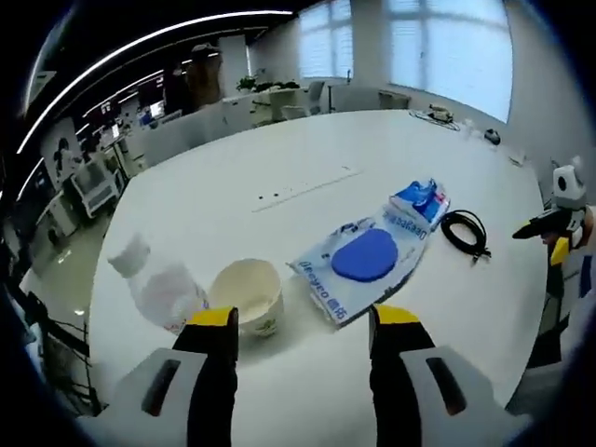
Prompt: Does pixel (377, 187) or pixel (413, 100) sit farther from the camera? Return JSON.
Response: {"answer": "pixel (413, 100)"}

Prompt: Is pixel (261, 380) farther from the camera than pixel (421, 116)? Return JSON.
Response: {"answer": false}

Prompt: How much distance lies between pixel (261, 380) and pixel (421, 116), point to point (centimetres)? Return JSON.
Response: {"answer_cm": 156.1}

